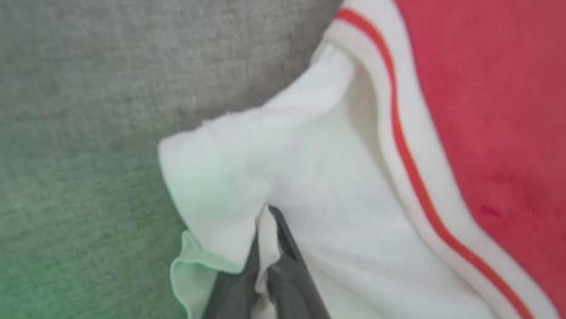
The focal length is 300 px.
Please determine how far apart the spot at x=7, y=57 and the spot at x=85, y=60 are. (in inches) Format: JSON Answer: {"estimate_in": 0.7}
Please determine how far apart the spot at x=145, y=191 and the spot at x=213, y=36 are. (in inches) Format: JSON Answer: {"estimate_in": 1.7}
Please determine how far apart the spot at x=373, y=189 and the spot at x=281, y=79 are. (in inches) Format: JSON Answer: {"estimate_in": 2.0}
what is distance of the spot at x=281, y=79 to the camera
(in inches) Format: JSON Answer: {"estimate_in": 3.5}
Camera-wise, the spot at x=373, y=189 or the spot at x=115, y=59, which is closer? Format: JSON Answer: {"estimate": "spot at x=115, y=59"}
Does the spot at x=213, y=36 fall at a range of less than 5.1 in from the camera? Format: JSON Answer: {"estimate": true}
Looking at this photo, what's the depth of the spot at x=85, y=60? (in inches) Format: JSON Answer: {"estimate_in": 2.7}
